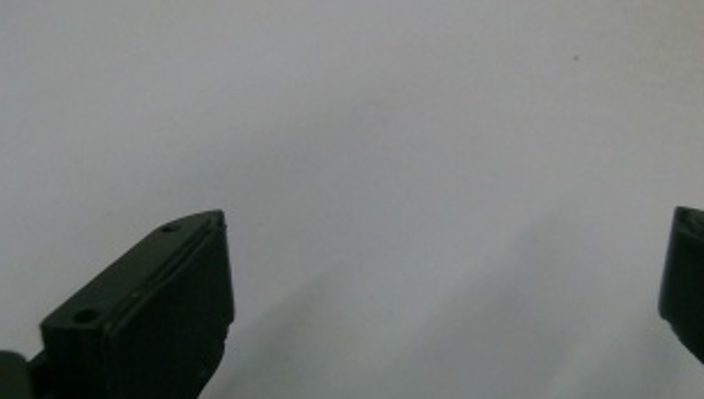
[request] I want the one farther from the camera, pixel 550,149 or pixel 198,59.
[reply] pixel 198,59
